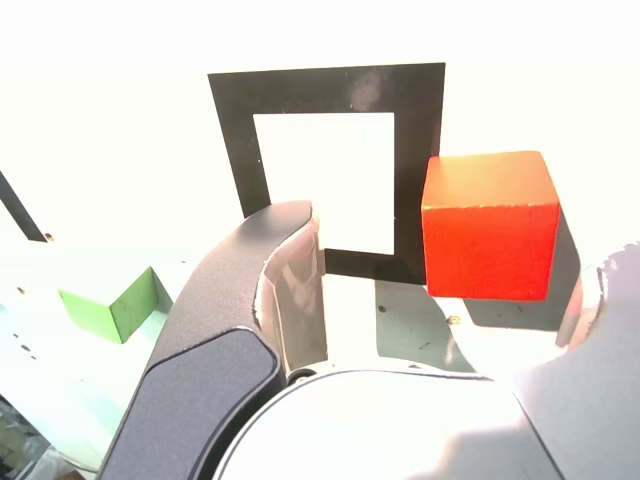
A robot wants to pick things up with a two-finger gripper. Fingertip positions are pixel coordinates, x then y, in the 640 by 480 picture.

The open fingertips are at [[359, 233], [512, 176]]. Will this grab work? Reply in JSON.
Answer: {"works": false, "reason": "finger_hits_object"}

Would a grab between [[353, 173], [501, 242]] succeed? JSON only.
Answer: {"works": false, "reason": "finger_hits_object"}

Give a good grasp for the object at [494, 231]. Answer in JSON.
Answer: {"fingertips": [[402, 212], [577, 208]]}

